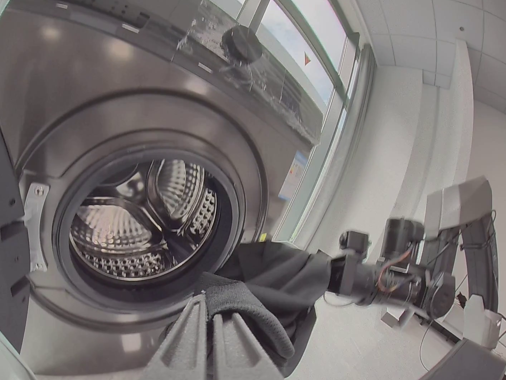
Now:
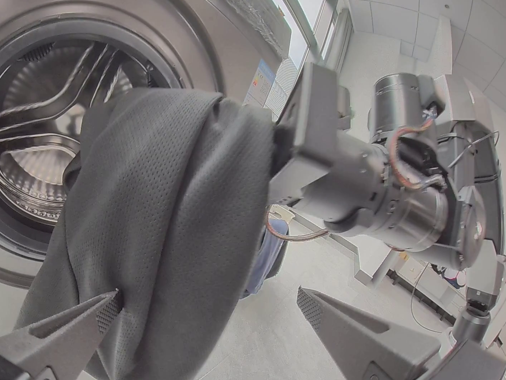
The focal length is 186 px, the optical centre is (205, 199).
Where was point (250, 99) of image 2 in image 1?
[286, 185]
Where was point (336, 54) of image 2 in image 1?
[361, 94]
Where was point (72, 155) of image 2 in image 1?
[129, 214]
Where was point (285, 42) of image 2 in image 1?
[317, 130]
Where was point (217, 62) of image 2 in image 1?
[262, 164]
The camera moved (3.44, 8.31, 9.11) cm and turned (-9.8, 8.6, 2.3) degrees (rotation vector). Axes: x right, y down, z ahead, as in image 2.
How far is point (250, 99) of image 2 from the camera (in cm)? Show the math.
In image 1: (286, 185)
Lens distortion: too large to triangulate
Estimated depth ~ 32.6 cm
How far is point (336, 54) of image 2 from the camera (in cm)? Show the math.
In image 1: (361, 94)
Lens distortion: too large to triangulate
Estimated depth ~ 150.9 cm
